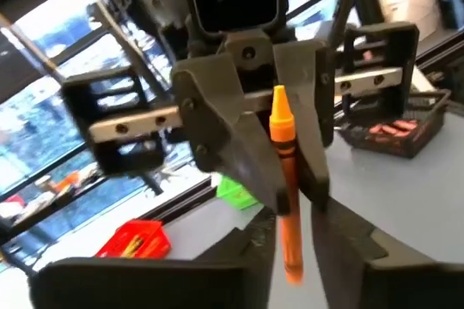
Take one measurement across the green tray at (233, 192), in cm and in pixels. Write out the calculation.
True span: about 7.3 cm
Edge pixels: (219, 184), (252, 204)
Span in pixels = sqrt((252 - 219)^2 + (204 - 184)^2) = 39 px
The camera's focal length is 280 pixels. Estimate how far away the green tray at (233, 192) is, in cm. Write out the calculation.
Distance = focal length * true span / span in pixels = 280 * 7.3 / 39 = 52.4 cm
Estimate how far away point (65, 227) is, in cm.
318.4
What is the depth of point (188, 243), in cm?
52.4
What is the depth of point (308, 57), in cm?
13.0
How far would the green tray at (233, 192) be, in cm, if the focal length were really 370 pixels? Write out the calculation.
Distance = focal length * true span / span in pixels = 370 * 7.3 / 39 = 69.3 cm
